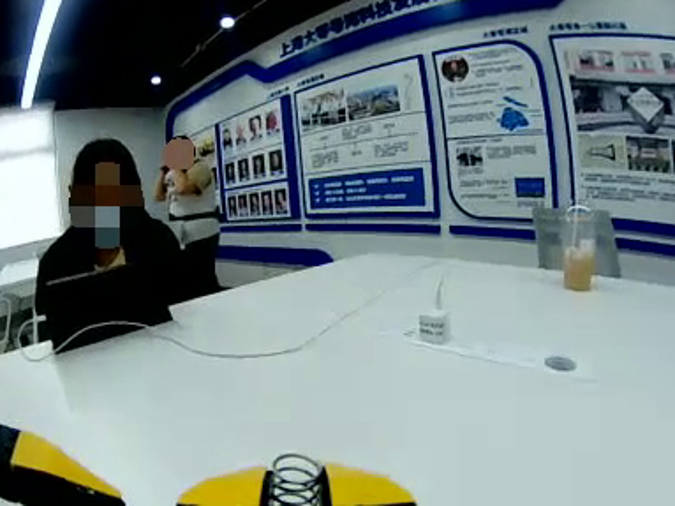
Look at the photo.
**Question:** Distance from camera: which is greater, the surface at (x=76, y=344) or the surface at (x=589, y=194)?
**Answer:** The surface at (x=589, y=194) is the more distant one.

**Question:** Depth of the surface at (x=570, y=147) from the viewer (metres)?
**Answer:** I'd say 1.69 metres.

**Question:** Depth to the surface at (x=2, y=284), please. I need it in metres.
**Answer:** Around 1.35 metres.

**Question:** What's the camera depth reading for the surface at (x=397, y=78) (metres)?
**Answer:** Approximately 2.30 metres.

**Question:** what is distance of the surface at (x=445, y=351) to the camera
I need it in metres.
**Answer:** Maybe 0.44 metres.

